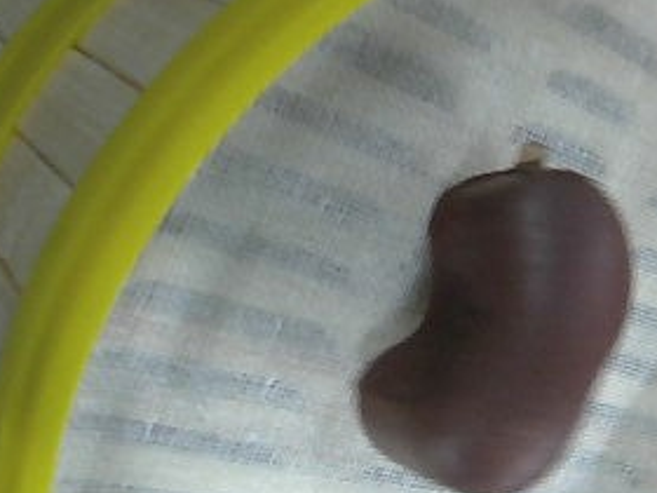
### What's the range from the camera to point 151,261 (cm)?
19.6 cm.

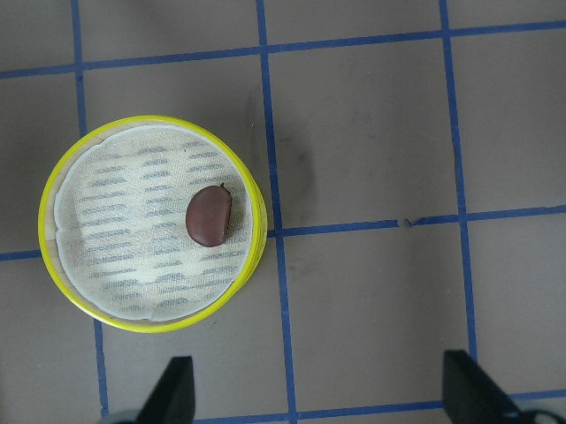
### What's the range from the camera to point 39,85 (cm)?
52.9 cm.

